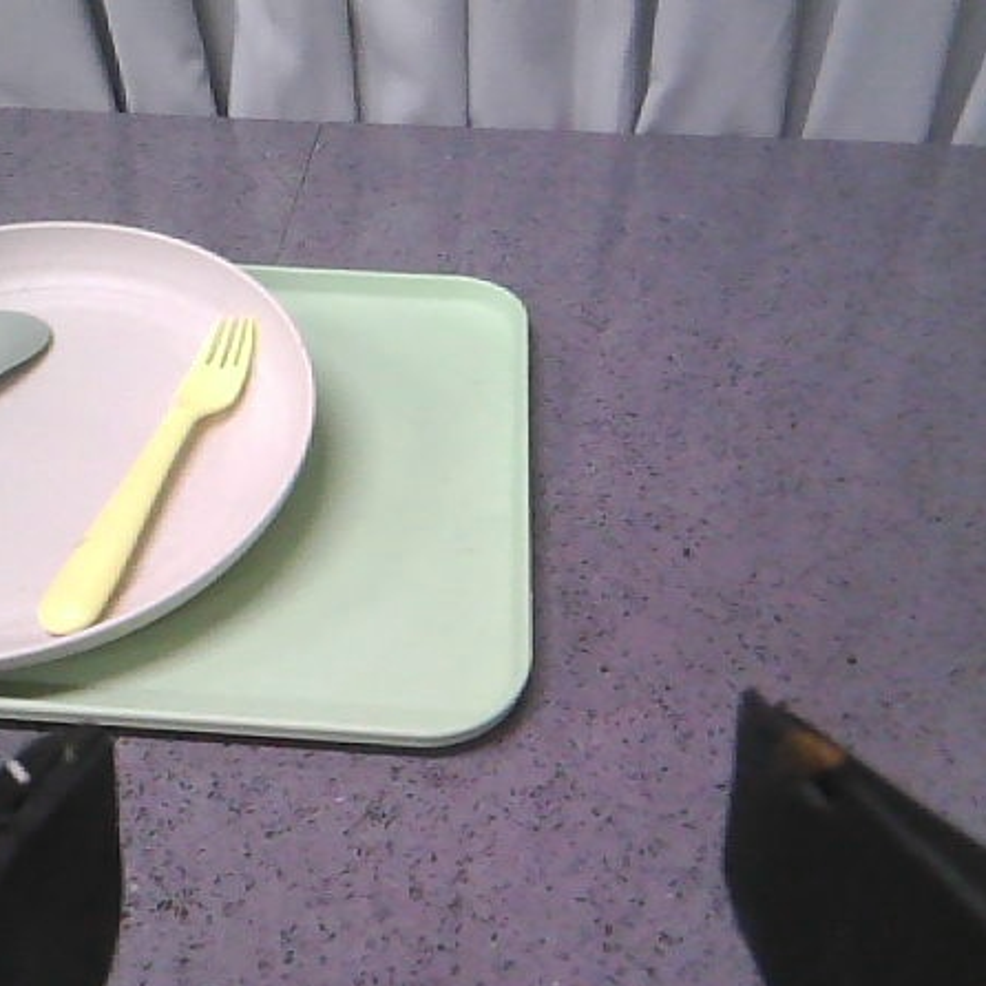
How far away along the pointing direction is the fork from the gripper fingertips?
Roughly 24.5 centimeters.
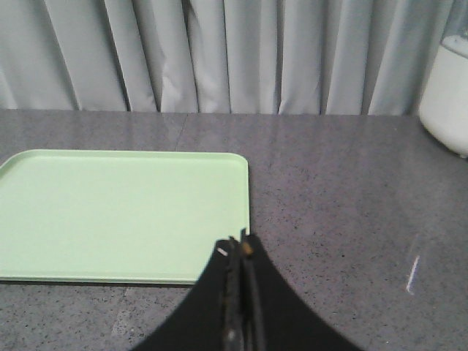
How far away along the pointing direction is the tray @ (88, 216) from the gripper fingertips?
Roughly 32.1 centimeters.
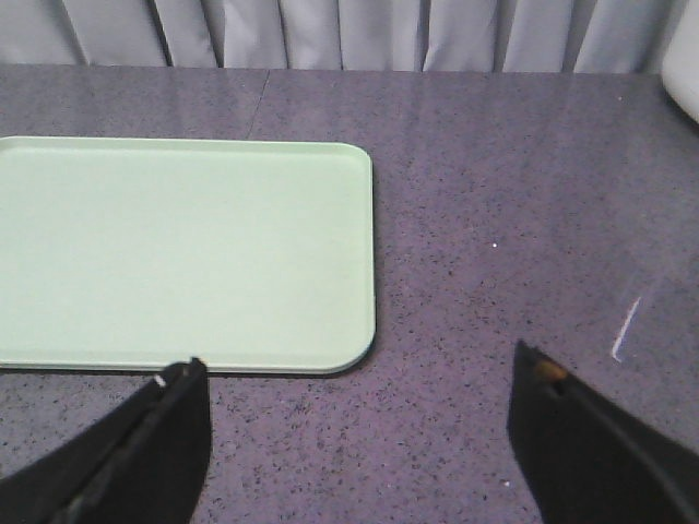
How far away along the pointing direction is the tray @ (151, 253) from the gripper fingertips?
Roughly 29.4 centimeters.
